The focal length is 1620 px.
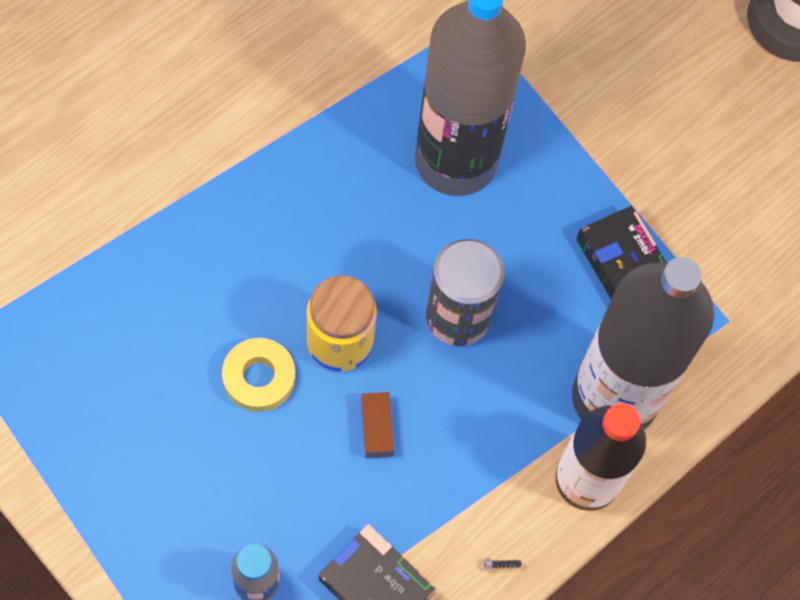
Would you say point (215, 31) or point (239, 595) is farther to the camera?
point (215, 31)

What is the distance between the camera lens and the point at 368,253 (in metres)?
1.646

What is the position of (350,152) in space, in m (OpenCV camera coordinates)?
(-0.052, -0.154, 1.688)

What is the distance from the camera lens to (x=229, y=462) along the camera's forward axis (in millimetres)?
1557

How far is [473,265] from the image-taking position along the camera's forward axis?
1514mm

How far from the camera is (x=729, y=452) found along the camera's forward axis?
228.7cm

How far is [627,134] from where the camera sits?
5.623ft

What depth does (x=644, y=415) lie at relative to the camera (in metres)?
1.525

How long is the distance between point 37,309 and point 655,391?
61.2 cm

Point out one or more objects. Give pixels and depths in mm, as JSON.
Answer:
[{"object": "jar", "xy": [341, 323], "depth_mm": 1506}, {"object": "bolt", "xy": [501, 564], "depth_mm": 1525}]

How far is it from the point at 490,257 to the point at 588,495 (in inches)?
9.46

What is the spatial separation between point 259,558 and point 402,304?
1.056 ft

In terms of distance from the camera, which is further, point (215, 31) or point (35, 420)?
point (215, 31)

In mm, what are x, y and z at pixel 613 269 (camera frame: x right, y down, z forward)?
(214, -31, 1623)

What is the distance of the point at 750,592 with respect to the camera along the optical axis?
2.214 meters

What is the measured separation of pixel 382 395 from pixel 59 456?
0.315 meters

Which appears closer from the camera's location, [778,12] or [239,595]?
[239,595]

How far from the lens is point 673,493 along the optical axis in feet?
7.417
